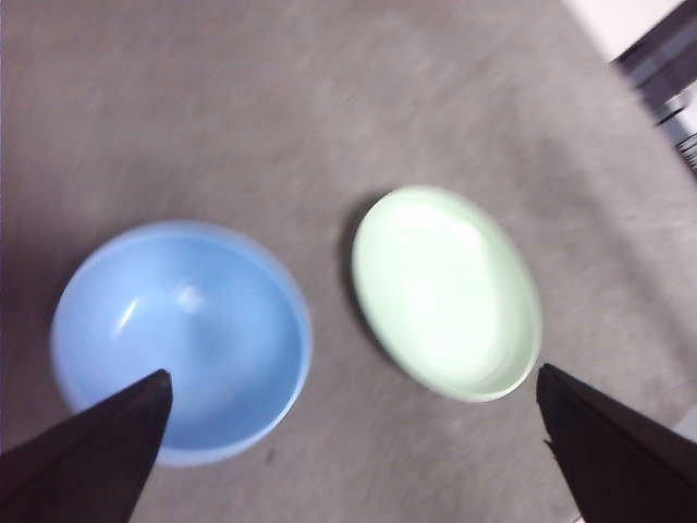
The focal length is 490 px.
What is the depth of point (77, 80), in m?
0.374
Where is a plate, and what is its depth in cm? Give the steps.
Position in the image: (447, 288)
Endpoints: (383, 196), (509, 392)
Size in pixels = √((509 − 383)² + (392 − 196)²) = 233 px
Real size ≈ 20.0 cm
Depth = focal length × real size / size in pixels = 490 × 20.0 / 233 = 42.1 cm
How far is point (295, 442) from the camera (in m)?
0.336
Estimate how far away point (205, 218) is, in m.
0.376
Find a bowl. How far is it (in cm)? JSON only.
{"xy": [180, 339], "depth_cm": 33.0}
